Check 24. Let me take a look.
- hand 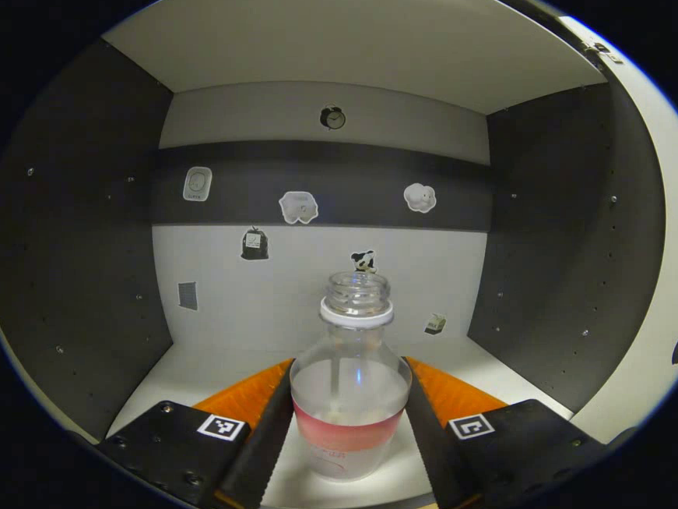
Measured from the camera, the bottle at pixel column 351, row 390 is 9.6 centimeters away.
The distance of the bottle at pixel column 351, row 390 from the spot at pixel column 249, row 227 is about 24.7 centimeters.
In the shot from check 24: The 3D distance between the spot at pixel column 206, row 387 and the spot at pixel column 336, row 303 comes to 26.4 centimeters.
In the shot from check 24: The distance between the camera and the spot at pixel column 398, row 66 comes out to 21.4 centimeters.
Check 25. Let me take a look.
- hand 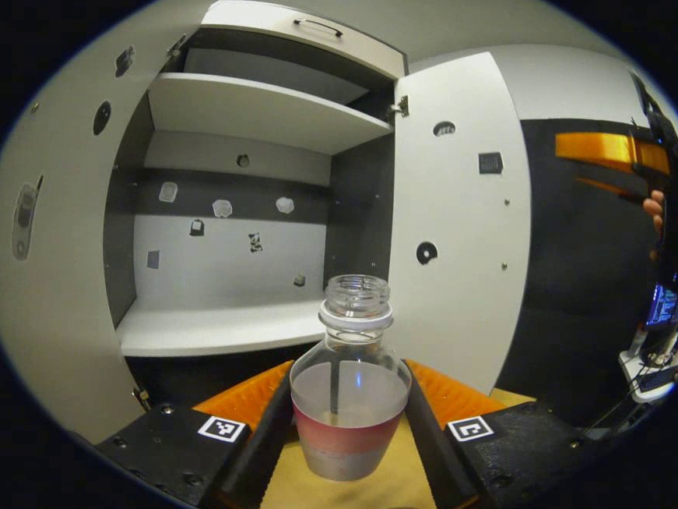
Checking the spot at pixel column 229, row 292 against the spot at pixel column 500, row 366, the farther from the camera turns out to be the spot at pixel column 229, row 292.
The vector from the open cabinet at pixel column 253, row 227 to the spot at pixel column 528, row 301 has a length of 107.1 centimeters.
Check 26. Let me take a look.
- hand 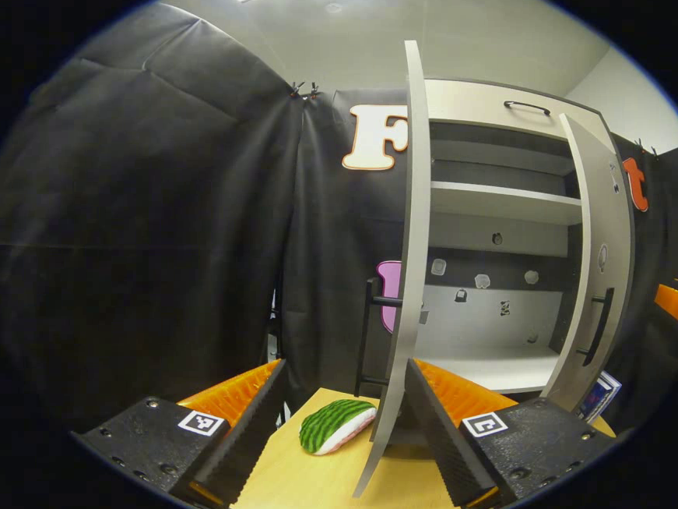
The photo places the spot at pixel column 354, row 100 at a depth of 83.1 centimeters.
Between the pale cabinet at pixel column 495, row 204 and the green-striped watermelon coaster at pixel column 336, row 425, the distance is 74.0 centimeters.
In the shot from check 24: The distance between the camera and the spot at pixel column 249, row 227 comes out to 28.7 centimeters.
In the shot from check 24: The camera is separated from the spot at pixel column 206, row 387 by 23.2 centimeters.
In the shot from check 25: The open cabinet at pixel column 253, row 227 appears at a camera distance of 57.0 centimeters.
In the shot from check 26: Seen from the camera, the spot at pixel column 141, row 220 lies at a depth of 34.3 centimeters.
